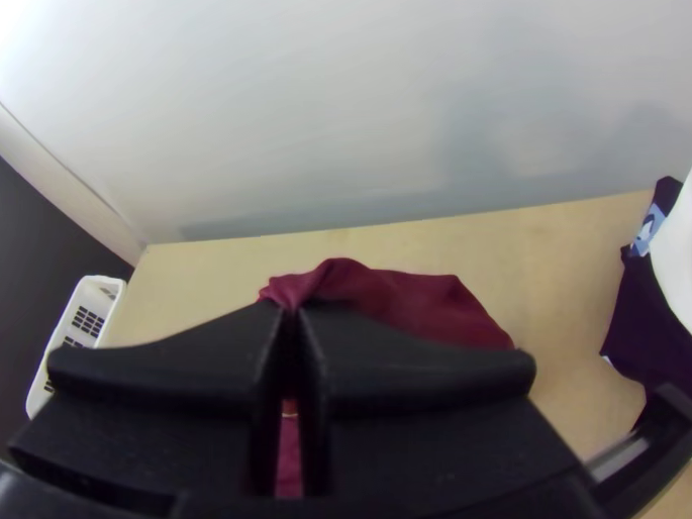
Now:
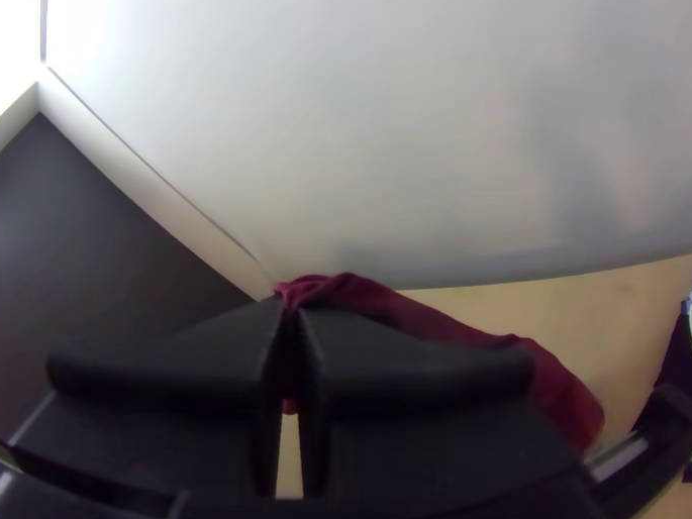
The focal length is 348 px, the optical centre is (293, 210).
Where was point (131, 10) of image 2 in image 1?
out of view
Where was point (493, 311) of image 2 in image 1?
[365, 257]
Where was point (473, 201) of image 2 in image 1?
[339, 127]
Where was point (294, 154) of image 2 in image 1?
[137, 80]
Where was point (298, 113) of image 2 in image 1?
[139, 28]
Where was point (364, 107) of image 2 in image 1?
[207, 12]
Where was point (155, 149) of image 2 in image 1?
[13, 93]
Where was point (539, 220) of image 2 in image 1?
[424, 152]
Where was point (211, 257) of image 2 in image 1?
[79, 216]
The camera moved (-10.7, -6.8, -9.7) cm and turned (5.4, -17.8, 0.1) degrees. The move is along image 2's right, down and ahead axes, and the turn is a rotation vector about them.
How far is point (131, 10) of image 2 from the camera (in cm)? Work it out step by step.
In image 1: out of view, so can't triangulate
Estimated depth: about 63.8 cm
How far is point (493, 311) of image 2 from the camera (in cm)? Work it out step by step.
In image 1: (365, 257)
Lens distortion: too large to triangulate
Estimated depth: about 52.3 cm
